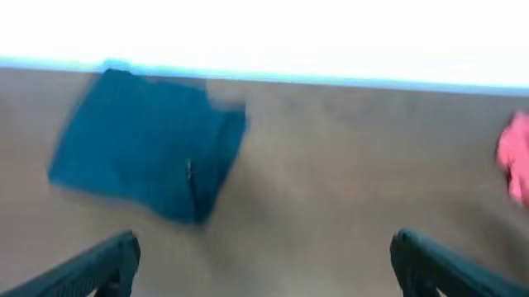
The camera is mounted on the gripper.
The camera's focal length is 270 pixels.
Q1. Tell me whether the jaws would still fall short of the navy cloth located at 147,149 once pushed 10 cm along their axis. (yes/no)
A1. yes

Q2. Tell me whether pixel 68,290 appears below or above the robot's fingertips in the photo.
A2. below

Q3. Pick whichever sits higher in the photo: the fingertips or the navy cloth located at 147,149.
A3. the navy cloth located at 147,149

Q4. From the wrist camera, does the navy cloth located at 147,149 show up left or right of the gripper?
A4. left

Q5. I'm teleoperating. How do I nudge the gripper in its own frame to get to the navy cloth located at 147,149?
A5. left 20.0 cm, down 12.7 cm and forward 33.3 cm

